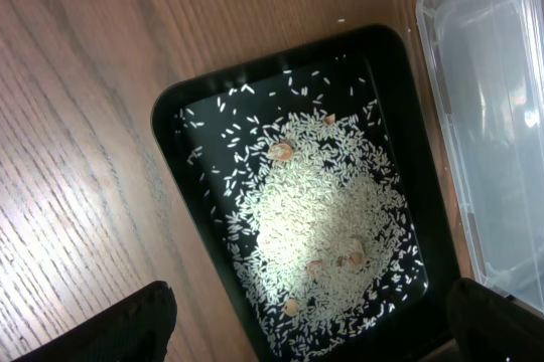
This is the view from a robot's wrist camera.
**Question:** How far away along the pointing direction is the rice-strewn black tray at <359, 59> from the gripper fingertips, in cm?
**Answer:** 22.4 cm

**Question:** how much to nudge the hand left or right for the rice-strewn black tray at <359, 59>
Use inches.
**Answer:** right by 1.7 in

